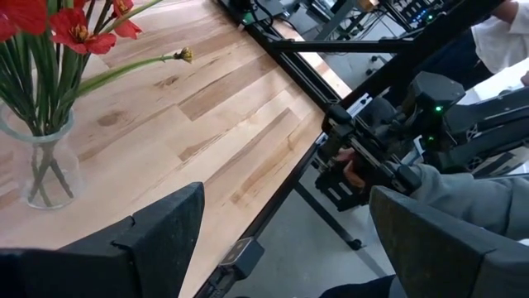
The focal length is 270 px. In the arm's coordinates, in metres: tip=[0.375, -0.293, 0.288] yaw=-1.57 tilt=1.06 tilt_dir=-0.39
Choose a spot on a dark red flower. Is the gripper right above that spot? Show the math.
Dark red flower: pixel (69, 23)
Spot straight below the gripper: (137, 282)
Gap right in the picture ≈ -0.109 m
Gap up in the picture ≈ 0.090 m
Picture right, in the arm's axes = (cos(yaw), sin(yaw)) = (cos(-1.57), sin(-1.57)) = (0.001, -1.000)
Picture up, in the arm's axes = (-sin(yaw), cos(yaw)) = (1.000, 0.001)
Move = gap right × picture right + gap up × picture up = -0.109 × (0.001, -1.000) + 0.090 × (1.000, 0.001) = (0.090, 0.109) m
Goal = tip + move = (0.375, -0.293) + (0.090, 0.109) = (0.465, -0.184) m
Length of the move = √(0.090² + 0.109²) = 0.141 m
Lined up (within 0.02 m)? 0.141 ≥ 0.02, so no
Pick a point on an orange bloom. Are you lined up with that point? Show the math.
Orange bloom: pixel (127, 30)
Spot straight below the gripper: (137, 282)
Gap right in the picture ≈ -0.085 m
Gap up in the picture ≈ 0.115 m
Picture right, in the arm's axes = (cos(yaw), sin(yaw)) = (cos(-1.57), sin(-1.57)) = (0.001, -1.000)
Picture up, in the arm's axes = (-sin(yaw), cos(yaw)) = (1.000, 0.001)
Move = gap right × picture right + gap up × picture up = -0.085 × (0.001, -1.000) + 0.115 × (1.000, 0.001) = (0.115, 0.085) m
Goal = tip + move = (0.375, -0.293) + (0.115, 0.085) = (0.490, -0.208) m
Length of the move = √(0.115² + 0.085²) = 0.143 m
Lined up (within 0.02 m)? 0.143 ≥ 0.02, so no
